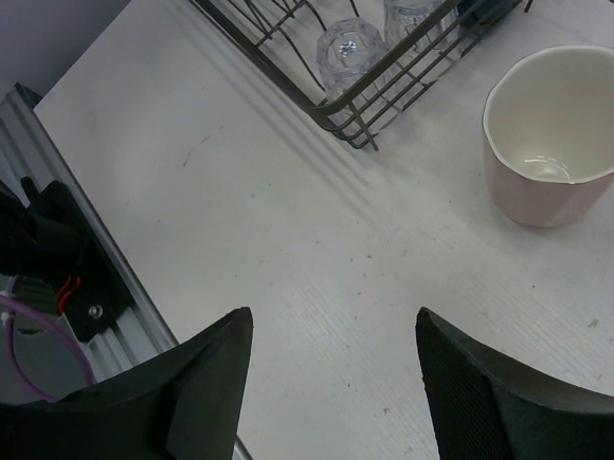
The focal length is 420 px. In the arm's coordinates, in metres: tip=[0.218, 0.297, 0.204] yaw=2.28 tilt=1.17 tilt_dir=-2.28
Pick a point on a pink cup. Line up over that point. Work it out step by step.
Pink cup: pixel (565, 125)
Where the gripper would land: (414, 343)
Gap right in the picture ≈ 0.112 m
Gap up in the picture ≈ 0.131 m
Picture right, in the arm's axes = (cos(yaw), sin(yaw)) = (cos(2.28), sin(2.28)) = (-0.651, 0.759)
Picture up, in the arm's axes = (-sin(yaw), cos(yaw)) = (-0.759, -0.651)
Move = gap right * picture right + gap up * picture up = 0.112 * (-0.651, 0.759) + 0.131 * (-0.759, -0.651) = (-0.172, 0.000) m
New position = tip + move = (0.218, 0.297) + (-0.172, 0.000) = (0.046, 0.297) m
Distance to move = sqrt((-0.172)^2 + 0.000^2) = 0.172 m
Already lined up (within 0.02 m)? 0.172 >= 0.02, so no
